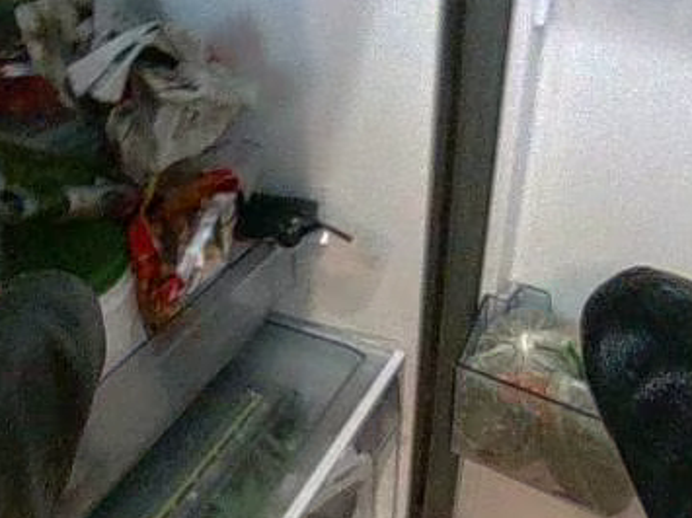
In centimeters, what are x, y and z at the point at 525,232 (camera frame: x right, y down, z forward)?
(13.7, -2.0, 62.4)

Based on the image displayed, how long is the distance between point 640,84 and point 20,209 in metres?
0.403

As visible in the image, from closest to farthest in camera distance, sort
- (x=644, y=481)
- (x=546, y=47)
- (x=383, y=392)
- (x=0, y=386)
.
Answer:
(x=0, y=386) < (x=644, y=481) < (x=546, y=47) < (x=383, y=392)

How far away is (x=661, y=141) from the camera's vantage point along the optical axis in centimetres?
53.3

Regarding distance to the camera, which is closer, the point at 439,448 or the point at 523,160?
the point at 523,160

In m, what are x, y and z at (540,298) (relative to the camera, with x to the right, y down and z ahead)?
(0.155, 0.032, 0.647)

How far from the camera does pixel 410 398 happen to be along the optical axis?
76.9cm

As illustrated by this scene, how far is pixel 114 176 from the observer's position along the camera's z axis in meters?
0.570

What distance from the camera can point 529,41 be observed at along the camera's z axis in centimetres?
53.6

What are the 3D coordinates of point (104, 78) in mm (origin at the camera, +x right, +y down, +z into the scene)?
(-167, -125, 547)

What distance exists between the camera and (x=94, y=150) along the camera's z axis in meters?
0.568

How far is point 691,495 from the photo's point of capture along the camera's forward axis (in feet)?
0.261

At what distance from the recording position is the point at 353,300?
730mm

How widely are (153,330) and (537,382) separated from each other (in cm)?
28.2

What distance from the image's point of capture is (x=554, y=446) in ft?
1.935

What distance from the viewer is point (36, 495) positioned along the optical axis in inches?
2.98

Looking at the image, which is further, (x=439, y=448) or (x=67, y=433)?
(x=439, y=448)

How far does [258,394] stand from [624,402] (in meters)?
0.620

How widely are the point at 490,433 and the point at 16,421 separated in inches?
22.75

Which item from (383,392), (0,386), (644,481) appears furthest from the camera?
(383,392)

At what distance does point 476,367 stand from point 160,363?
0.236 metres

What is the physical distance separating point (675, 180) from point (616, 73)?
82mm

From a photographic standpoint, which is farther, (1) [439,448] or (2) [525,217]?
(1) [439,448]
